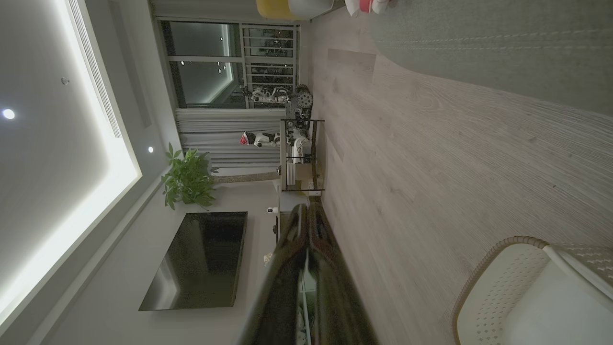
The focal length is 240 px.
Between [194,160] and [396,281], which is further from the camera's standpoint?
[194,160]

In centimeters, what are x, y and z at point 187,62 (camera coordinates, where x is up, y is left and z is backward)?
(182.4, 195.4, -391.3)

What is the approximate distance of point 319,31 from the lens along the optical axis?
2640mm

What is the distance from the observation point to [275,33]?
12.001 feet

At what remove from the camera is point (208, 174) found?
12.371 feet

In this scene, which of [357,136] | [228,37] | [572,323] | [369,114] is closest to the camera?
[572,323]

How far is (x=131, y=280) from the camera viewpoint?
240.1 cm

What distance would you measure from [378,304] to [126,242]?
9.787 feet

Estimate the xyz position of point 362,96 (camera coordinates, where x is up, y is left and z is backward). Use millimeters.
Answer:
(453, -332, -1408)

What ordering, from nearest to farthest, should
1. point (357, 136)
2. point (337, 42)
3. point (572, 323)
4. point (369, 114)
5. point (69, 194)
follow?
point (572, 323)
point (369, 114)
point (357, 136)
point (337, 42)
point (69, 194)

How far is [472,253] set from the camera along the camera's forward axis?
2.037ft

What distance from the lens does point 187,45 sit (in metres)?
3.788

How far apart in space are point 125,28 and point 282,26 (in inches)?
87.45

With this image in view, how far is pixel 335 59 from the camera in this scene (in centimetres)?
199.0

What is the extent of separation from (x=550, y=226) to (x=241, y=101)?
14.172 feet

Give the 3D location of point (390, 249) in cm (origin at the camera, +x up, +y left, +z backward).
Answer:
(-35.4, -39.2, -111.0)

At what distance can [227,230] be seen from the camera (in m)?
2.834

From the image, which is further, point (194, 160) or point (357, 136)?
point (194, 160)

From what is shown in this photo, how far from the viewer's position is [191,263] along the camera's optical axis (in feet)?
8.105

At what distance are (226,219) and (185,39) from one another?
2.950m

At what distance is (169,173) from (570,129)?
13.502ft

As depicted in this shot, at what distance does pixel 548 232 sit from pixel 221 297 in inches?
90.05
